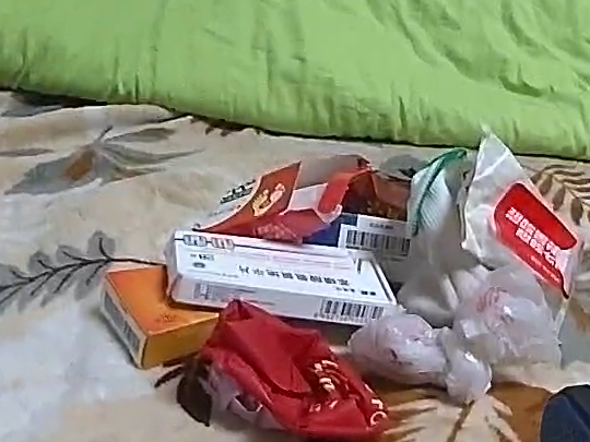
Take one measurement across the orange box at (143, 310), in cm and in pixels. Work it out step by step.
Physical span: about 5.7 cm
Edges: (104, 277), (194, 354)
Apparent span = sqrt((194 - 104)^2 + (354 - 277)^2) = 118 px
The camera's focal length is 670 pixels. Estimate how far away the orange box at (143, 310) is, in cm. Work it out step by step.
Distance from the camera = focal length * physical span / apparent span = 670 * 5.7 / 118 = 32.4 cm
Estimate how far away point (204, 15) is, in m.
0.65
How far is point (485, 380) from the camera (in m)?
0.29
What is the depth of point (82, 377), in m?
0.29
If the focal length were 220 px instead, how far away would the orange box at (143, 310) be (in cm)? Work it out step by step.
Distance from the camera = focal length * physical span / apparent span = 220 * 5.7 / 118 = 10.6 cm
